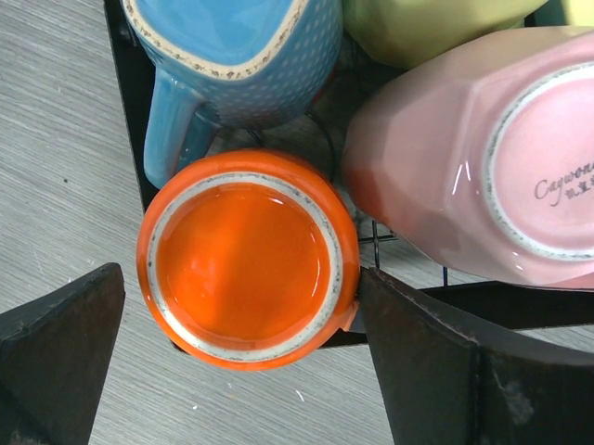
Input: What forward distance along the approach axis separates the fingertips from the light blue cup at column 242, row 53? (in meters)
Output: Close to 0.024 m.
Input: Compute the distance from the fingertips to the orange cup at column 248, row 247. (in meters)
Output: It measures 0.014 m.
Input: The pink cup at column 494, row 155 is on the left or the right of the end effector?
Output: From what I can see, right.
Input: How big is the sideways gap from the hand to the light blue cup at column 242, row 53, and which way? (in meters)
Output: Approximately 0.002 m to the right.
